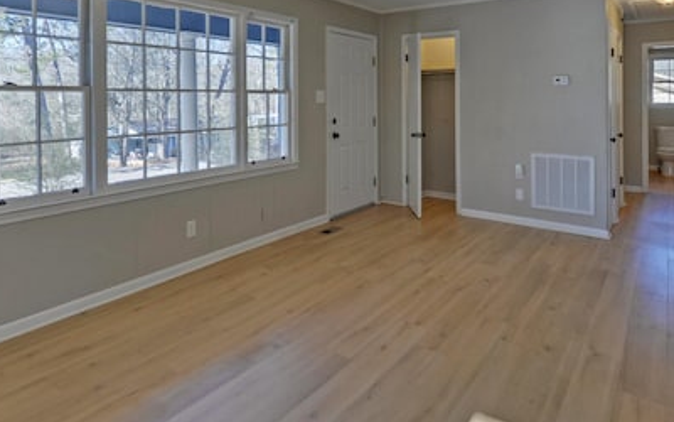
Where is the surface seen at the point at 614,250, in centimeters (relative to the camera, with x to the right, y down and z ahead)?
(250, 34, 464)

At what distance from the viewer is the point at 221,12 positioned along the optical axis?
4070 mm

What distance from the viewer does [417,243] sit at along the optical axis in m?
4.85

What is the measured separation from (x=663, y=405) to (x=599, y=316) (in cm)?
98

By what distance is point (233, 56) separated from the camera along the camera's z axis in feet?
14.0

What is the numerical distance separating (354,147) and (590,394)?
4.12 m

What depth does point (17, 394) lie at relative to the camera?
2401 millimetres

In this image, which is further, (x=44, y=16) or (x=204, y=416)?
(x=44, y=16)

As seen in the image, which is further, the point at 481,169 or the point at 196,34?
the point at 481,169

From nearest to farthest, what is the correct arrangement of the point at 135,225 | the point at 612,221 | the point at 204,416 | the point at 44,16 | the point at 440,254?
the point at 204,416
the point at 44,16
the point at 135,225
the point at 440,254
the point at 612,221

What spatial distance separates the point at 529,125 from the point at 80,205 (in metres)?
4.44

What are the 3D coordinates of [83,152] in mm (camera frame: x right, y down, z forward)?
(-1669, -389, 3251)

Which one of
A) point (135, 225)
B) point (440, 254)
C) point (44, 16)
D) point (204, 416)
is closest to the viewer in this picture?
point (204, 416)

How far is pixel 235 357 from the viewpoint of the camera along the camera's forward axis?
2.75 metres

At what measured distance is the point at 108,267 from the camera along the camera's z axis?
345cm

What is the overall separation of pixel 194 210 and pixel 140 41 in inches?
53.3

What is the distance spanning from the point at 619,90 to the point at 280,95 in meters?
4.12

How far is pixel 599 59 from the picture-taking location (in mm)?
4889

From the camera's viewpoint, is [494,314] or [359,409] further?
[494,314]

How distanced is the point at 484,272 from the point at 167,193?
254 centimetres

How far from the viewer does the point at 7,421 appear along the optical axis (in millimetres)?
2202

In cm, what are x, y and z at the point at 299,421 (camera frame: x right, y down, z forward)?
(-16, 88, 221)

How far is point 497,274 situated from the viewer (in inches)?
158
